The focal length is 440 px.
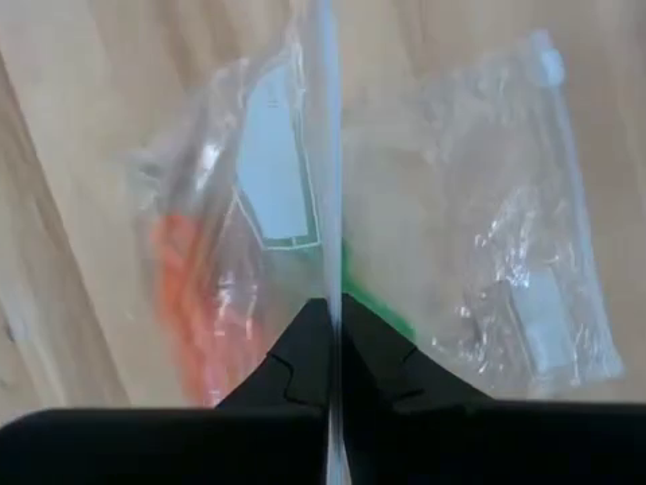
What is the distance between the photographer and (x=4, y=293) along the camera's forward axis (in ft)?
0.654

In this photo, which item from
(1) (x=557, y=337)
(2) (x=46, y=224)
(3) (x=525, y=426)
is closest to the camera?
(3) (x=525, y=426)

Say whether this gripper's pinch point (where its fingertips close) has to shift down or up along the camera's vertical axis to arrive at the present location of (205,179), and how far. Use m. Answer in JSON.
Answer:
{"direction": "up", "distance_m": 0.048}

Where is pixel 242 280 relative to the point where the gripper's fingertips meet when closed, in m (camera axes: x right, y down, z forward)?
(-0.040, 0.000, 0.098)

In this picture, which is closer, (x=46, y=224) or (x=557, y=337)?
(x=46, y=224)

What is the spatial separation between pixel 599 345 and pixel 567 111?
11.4cm

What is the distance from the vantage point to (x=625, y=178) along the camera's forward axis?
21.6 centimetres

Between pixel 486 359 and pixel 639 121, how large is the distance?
13.1 cm

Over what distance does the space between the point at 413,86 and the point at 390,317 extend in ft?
0.353

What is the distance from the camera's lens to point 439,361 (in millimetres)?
217

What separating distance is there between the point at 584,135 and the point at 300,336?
19.5 cm

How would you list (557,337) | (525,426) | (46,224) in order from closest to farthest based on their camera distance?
1. (525,426)
2. (46,224)
3. (557,337)

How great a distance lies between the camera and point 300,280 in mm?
208

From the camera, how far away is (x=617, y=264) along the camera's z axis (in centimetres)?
22.1

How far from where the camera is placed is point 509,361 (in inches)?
8.67

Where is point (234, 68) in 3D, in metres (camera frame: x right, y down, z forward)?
(-0.040, -0.080, 0.196)

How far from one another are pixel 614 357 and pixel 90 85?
0.927ft

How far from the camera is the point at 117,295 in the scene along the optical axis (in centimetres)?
20.4

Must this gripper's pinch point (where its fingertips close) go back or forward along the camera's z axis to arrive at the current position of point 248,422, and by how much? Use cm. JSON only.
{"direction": "back", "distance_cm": 7.5}

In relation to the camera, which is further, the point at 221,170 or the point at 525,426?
the point at 221,170

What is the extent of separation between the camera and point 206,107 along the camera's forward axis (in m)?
0.198

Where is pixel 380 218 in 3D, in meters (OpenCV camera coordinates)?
(0.026, -0.011, 0.207)

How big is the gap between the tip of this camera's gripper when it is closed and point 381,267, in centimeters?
10.4

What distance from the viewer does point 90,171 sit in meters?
0.196

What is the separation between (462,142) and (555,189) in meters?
0.049

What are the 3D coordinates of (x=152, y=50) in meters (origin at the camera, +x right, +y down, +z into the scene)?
(-0.078, -0.088, 0.193)

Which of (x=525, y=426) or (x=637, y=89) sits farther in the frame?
(x=637, y=89)
